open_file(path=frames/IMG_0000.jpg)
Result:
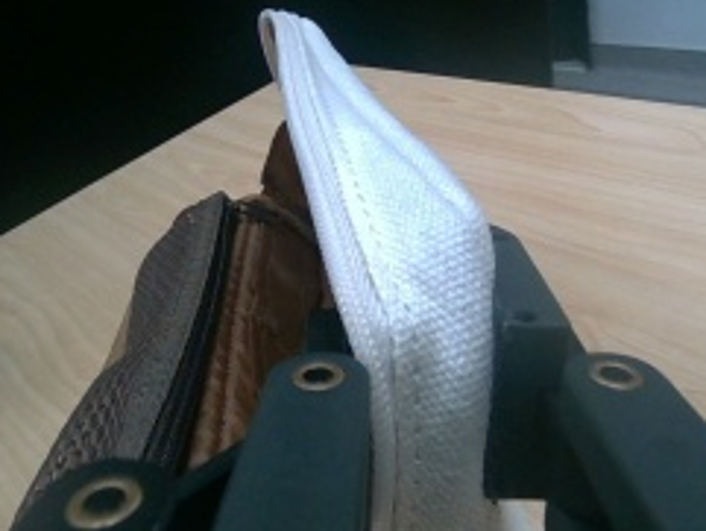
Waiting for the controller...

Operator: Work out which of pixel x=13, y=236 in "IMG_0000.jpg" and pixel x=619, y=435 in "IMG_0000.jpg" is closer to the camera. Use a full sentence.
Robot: Pixel x=13, y=236 in "IMG_0000.jpg" and pixel x=619, y=435 in "IMG_0000.jpg" differ in depth, and the closer of them is pixel x=619, y=435 in "IMG_0000.jpg".
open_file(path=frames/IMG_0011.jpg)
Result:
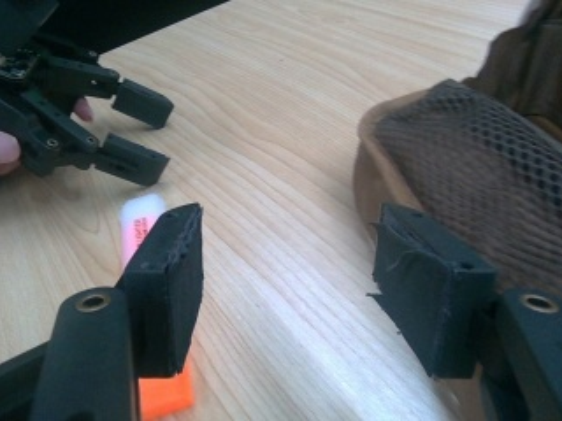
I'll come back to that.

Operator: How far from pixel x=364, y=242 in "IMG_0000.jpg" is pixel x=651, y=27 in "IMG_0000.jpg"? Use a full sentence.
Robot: The distance of pixel x=651, y=27 in "IMG_0000.jpg" from pixel x=364, y=242 in "IMG_0000.jpg" is about 191.1 cm.
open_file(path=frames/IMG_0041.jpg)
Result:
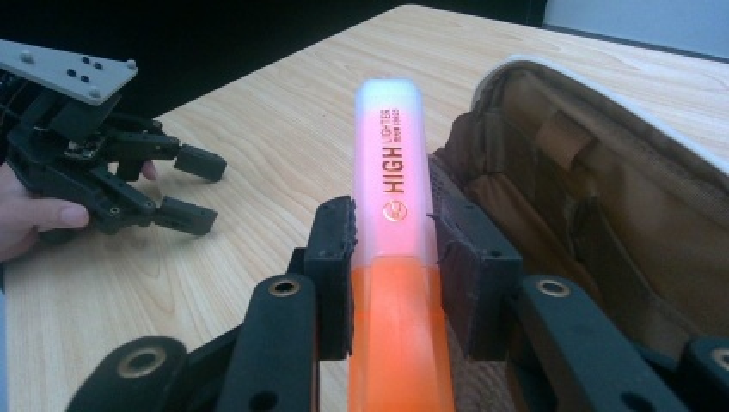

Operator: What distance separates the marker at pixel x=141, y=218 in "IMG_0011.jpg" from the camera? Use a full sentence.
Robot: The marker at pixel x=141, y=218 in "IMG_0011.jpg" has a depth from the camera of 20.5 cm.
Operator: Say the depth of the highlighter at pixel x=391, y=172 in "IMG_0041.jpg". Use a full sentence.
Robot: The highlighter at pixel x=391, y=172 in "IMG_0041.jpg" has a depth from the camera of 9.9 cm.
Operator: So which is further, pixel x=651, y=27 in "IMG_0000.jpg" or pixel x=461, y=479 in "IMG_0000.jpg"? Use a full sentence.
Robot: Seen from the camera, of pixel x=651, y=27 in "IMG_0000.jpg" and pixel x=461, y=479 in "IMG_0000.jpg" the further one is pixel x=651, y=27 in "IMG_0000.jpg".
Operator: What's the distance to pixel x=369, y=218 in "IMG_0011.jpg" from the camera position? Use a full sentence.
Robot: Measured from the camera, pixel x=369, y=218 in "IMG_0011.jpg" is 18.9 cm away.
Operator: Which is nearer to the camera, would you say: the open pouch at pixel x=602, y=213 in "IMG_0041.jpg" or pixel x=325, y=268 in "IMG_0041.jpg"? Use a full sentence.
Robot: Looking at the open pouch at pixel x=602, y=213 in "IMG_0041.jpg" and pixel x=325, y=268 in "IMG_0041.jpg", the camera sits closer to pixel x=325, y=268 in "IMG_0041.jpg".
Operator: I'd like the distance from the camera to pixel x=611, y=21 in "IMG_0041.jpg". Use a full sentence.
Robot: Pixel x=611, y=21 in "IMG_0041.jpg" has a depth from the camera of 151.7 cm.
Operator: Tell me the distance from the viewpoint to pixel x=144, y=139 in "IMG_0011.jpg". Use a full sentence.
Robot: Pixel x=144, y=139 in "IMG_0011.jpg" has a depth from the camera of 28.5 cm.
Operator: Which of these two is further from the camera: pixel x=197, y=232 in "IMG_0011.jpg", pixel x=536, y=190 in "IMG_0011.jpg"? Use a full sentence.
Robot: Of the pair pixel x=197, y=232 in "IMG_0011.jpg" and pixel x=536, y=190 in "IMG_0011.jpg", the one farther out is pixel x=536, y=190 in "IMG_0011.jpg".
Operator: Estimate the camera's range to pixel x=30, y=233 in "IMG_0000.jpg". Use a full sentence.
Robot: The photo places pixel x=30, y=233 in "IMG_0000.jpg" at a depth of 54.5 cm.
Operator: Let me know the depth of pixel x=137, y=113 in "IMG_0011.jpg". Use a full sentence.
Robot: Measured from the camera, pixel x=137, y=113 in "IMG_0011.jpg" is 27.9 cm away.
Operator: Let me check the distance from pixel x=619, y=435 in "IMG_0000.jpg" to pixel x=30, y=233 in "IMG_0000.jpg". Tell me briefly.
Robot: Straight-line distance, pixel x=619, y=435 in "IMG_0000.jpg" to pixel x=30, y=233 in "IMG_0000.jpg": 57.0 cm.
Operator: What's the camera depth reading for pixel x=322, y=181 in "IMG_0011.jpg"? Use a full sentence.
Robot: The range from the camera to pixel x=322, y=181 in "IMG_0011.jpg" is 23.1 cm.
